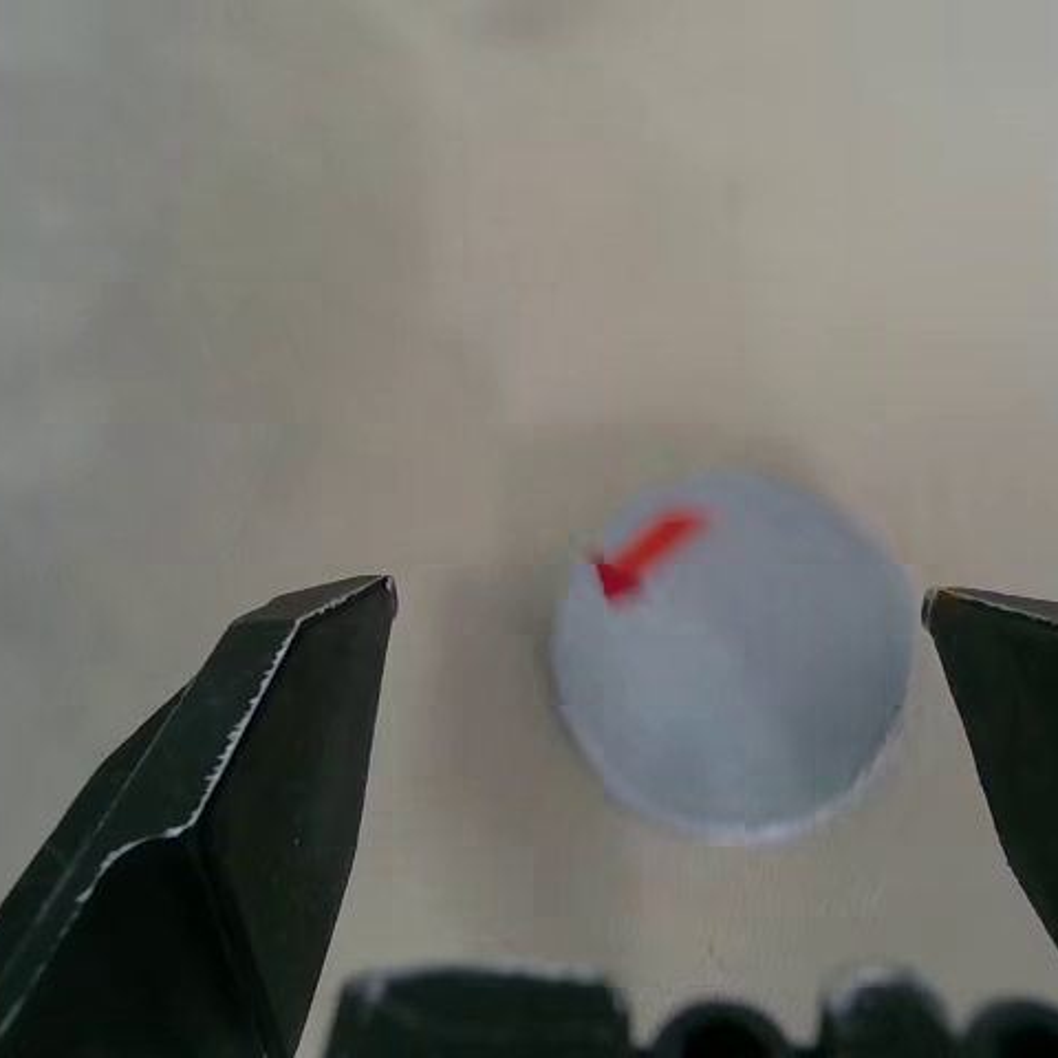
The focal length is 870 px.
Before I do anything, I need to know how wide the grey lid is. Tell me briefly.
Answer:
It's about 1.8 inches across.
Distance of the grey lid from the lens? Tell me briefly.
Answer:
I'd say 4.5 inches.
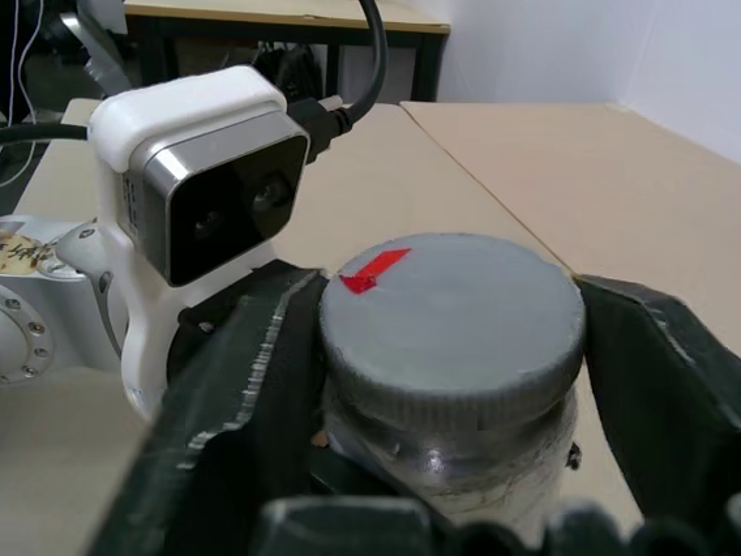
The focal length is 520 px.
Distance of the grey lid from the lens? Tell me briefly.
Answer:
I'd say 3.5 inches.
